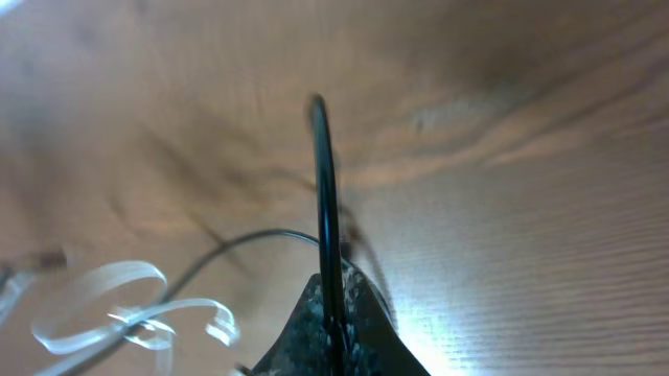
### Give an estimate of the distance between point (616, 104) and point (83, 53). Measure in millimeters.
Around 529 mm.

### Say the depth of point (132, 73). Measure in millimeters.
Maybe 374 mm.

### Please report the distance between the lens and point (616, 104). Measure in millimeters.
Looks like 217 mm.

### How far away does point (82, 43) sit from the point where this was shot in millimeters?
About 405 mm from the camera.

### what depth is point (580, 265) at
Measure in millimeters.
222 mm, roughly.

